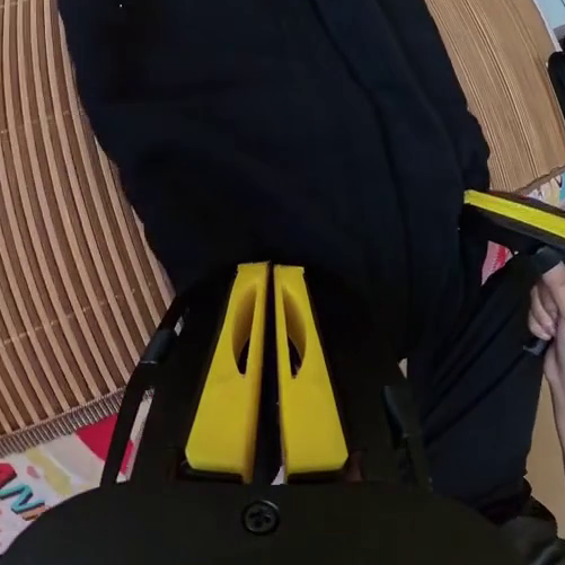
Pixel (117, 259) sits 6.2 inches from the camera.
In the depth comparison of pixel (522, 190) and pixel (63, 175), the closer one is pixel (63, 175).
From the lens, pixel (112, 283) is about 6.2 inches away.
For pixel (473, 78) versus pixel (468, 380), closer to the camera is pixel (473, 78).
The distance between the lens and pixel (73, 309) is 5.8 inches.
